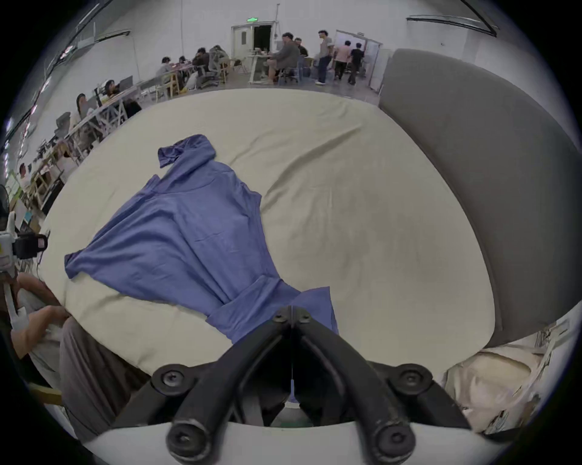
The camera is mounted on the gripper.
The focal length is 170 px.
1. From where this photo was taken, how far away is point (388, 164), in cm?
45.4 cm.
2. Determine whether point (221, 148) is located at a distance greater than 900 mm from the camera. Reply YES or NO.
NO.
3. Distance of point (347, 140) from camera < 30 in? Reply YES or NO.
YES.
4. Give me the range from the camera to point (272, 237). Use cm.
28.9 cm.
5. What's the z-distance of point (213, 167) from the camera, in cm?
36.3 cm.
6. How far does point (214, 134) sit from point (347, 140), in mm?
451 mm.
